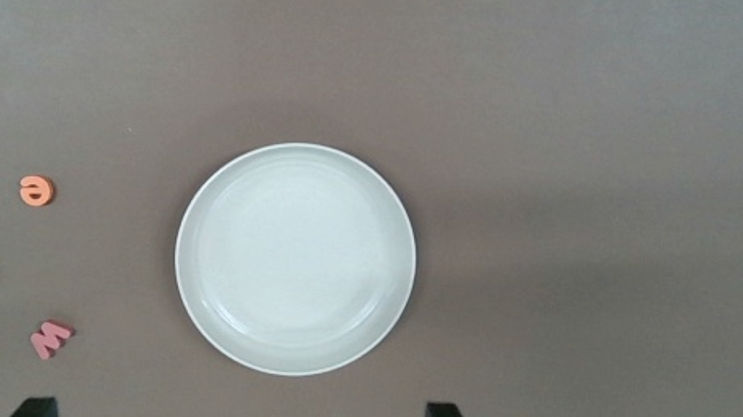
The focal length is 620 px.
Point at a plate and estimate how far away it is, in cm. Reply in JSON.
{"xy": [296, 244], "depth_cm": 52.9}
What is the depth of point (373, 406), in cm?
55.7
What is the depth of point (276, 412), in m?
0.56
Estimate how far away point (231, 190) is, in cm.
51.5
